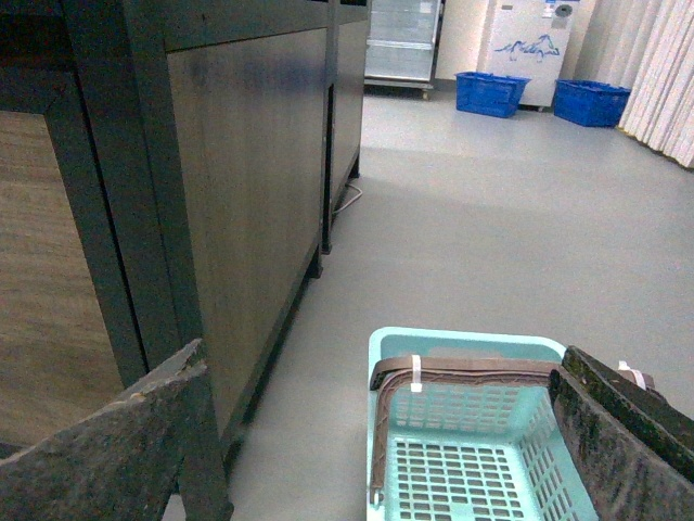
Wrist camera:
Relative to the camera, pixel 398,373 sits at a depth of 43.4 cm.
Seen from the camera, pixel 581,460 lies at a depth of 8.9 cm.
Of pixel 515,497 and pixel 208,29, the one in front from the camera's view is pixel 208,29.
